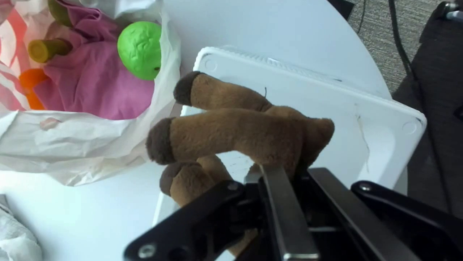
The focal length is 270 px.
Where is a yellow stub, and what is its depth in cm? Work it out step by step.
Pixel: (41, 50)
Edge pixels: (49, 40), (50, 59)
Apparent span = sqrt((50 - 49)**2 + (59 - 40)**2) = 19 px
True span ~ 3.3 cm
Distance = focal length * true span / apparent span = 270 * 3.3 / 19 = 46.9 cm
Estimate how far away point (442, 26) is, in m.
1.10
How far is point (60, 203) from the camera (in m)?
0.60
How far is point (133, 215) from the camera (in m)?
0.58
